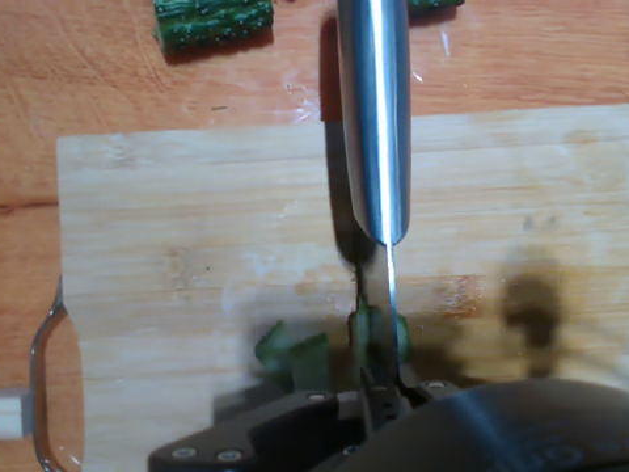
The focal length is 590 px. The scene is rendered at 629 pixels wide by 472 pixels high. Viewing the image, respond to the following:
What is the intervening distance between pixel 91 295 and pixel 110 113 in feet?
0.294

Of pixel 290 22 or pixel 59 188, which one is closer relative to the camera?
pixel 59 188

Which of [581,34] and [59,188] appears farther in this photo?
[581,34]

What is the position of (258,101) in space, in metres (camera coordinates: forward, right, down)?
(0.289, -0.027, -0.066)

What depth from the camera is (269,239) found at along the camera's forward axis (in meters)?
0.270

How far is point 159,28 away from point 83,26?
0.056m

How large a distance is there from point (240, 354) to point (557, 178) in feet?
0.540

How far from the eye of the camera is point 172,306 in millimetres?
269

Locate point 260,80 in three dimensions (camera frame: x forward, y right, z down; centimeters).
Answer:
(28.9, -2.7, -7.6)

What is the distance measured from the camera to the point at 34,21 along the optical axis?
0.288 m

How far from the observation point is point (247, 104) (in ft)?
0.948

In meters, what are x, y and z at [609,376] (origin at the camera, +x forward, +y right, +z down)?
(0.273, 0.132, 0.063)

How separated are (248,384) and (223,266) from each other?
55 millimetres

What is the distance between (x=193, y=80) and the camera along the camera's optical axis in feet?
0.947

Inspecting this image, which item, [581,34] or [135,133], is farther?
[581,34]

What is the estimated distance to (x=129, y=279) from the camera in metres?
0.269

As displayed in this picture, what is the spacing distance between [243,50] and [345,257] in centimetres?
11.4

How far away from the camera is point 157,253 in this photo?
269 millimetres

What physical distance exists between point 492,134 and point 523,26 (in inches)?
2.39

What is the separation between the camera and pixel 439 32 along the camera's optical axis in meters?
0.292

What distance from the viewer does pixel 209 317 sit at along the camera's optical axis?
10.57 inches
